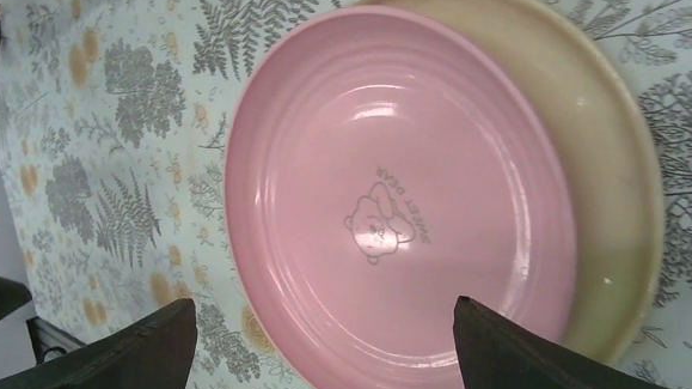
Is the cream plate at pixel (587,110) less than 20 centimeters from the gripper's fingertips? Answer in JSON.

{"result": true}

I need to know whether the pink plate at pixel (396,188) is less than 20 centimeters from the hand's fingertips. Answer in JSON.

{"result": true}

